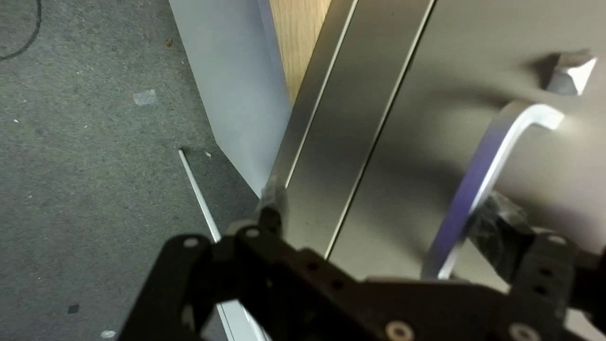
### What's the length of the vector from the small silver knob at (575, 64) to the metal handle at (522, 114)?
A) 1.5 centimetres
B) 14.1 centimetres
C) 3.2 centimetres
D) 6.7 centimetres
C

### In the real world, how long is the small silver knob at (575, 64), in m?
0.019 metres

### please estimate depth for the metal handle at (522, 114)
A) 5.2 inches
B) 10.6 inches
A

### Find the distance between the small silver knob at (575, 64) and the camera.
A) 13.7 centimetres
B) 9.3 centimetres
A

